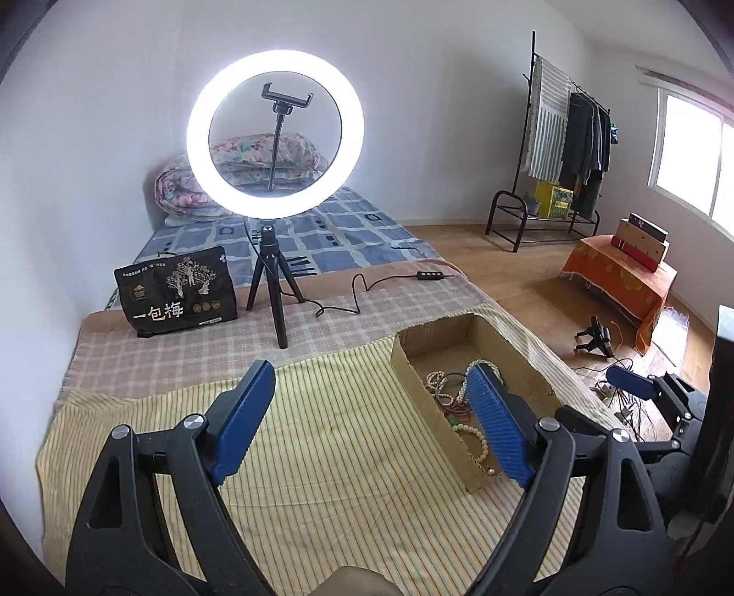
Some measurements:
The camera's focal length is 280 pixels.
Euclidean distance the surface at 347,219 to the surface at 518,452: 109.5 centimeters
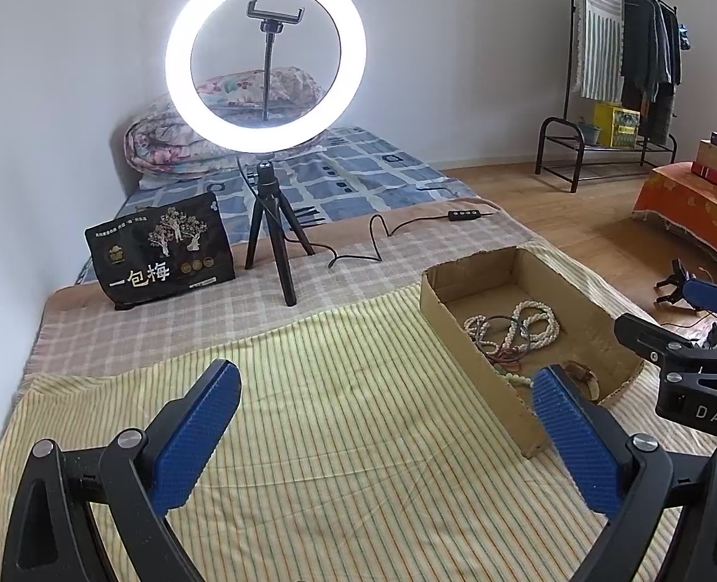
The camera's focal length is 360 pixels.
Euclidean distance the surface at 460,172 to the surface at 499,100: 53.2 centimeters
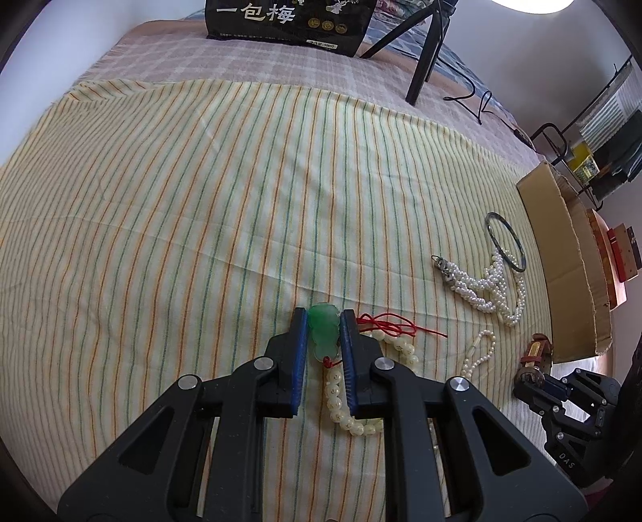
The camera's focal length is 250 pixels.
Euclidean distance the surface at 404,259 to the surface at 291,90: 18.5 centimeters
